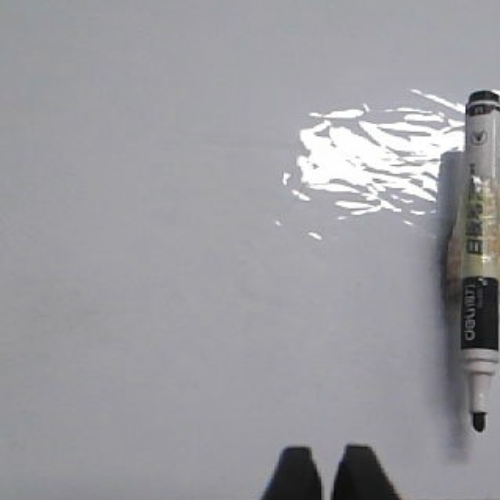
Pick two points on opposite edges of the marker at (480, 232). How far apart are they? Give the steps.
Physical size ≈ 13.0 cm
Edge pixels: (469, 409), (490, 91)
Apparent size = sqrt((490 - 469)^2 + (409 - 91)^2) = 319 px
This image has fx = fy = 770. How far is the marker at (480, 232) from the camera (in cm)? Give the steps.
Distance from the camera = focal length * physical size / apparent size = 770 * 13.0 / 319 = 31.4 cm
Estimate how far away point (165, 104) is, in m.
0.338
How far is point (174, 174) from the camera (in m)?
0.326
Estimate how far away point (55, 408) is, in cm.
28.8
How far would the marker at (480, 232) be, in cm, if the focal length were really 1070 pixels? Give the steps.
Distance from the camera = focal length * physical size / apparent size = 1070 * 13.0 / 319 = 43.6 cm
